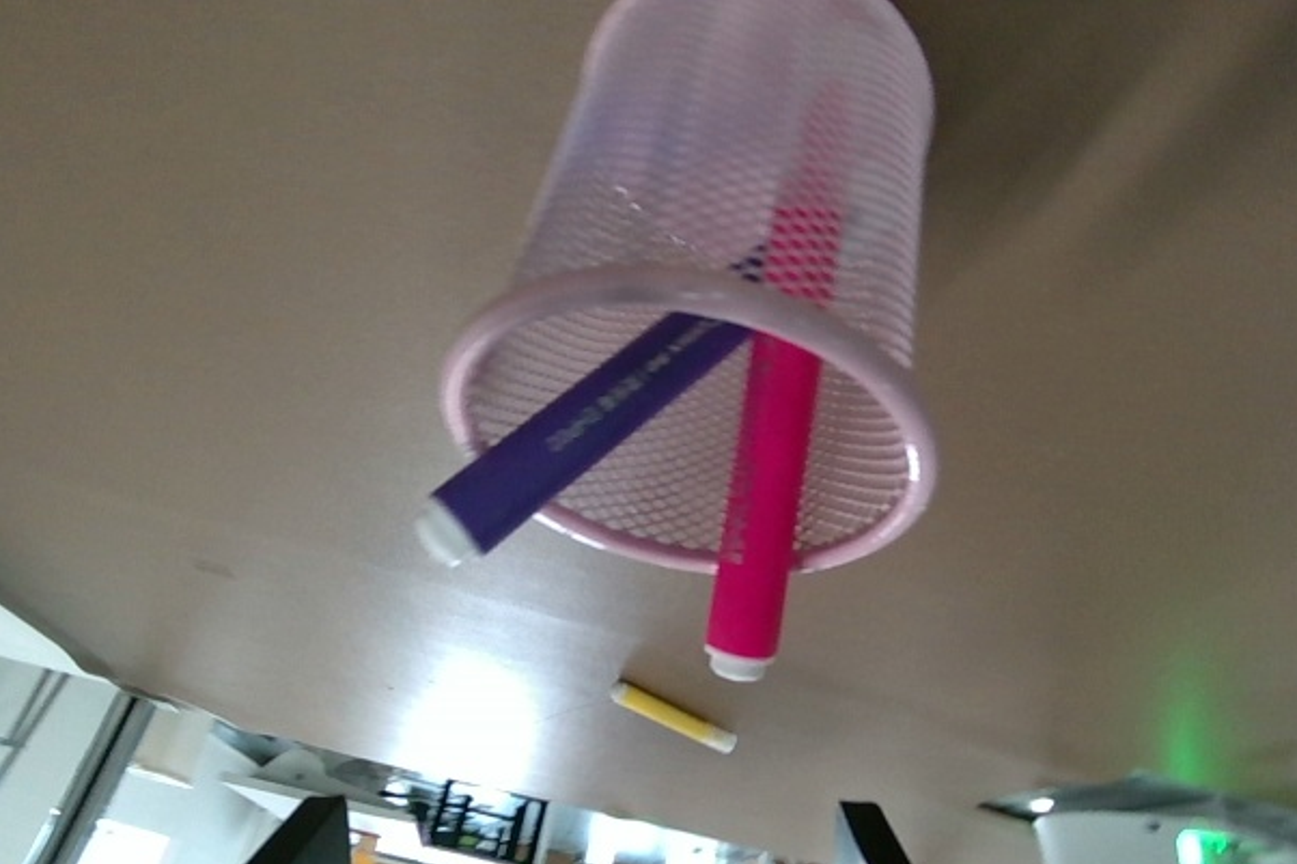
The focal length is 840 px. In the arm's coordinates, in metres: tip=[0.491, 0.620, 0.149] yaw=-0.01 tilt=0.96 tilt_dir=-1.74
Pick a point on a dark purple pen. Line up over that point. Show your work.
Dark purple pen: pixel (587, 421)
Going straight down, the gripper lands at: (665, 558)
Offset right in the image ≈ -0.015 m
Offset up in the image ≈ 0.051 m
Image right, in the arm's axes = (cos(yaw), sin(yaw)) = (cos(-0.01), sin(-0.01)) = (1.000, -0.010)
Image up, in the arm's axes = (-sin(yaw), cos(yaw)) = (0.010, 1.000)
Move = offset right * image right + offset up * image up = -0.015 * (1.000, -0.010) + 0.051 * (0.010, 1.000) = (-0.014, 0.051) m
New position = tip + move = (0.491, 0.620) + (-0.014, 0.051) = (0.477, 0.671) m
Distance to move = sqrt((-0.014)^2 + 0.051^2) = 0.053 m
Lined up to begin with (within 0.02 m)? 0.053 >= 0.02, so no
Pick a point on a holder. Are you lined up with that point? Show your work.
Holder: pixel (696, 192)
Going straight down, the gripper lands at: (665, 558)
Offset right in the image ≈ -0.001 m
Offset up in the image ≈ 0.079 m
Image right, in the arm's axes = (cos(yaw), sin(yaw)) = (cos(-0.01), sin(-0.01)) = (1.000, -0.010)
Image up, in the arm's axes = (-sin(yaw), cos(yaw)) = (0.010, 1.000)
Move = offset right * image right + offset up * image up = -0.001 * (1.000, -0.010) + 0.079 * (0.010, 1.000) = (0.000, 0.079) m
New position = tip + move = (0.491, 0.620) + (0.000, 0.079) = (0.491, 0.699) m
Distance to move = sqrt(0.000^2 + 0.079^2) = 0.079 m
Lined up (within 0.02 m)? 0.079 >= 0.02, so no
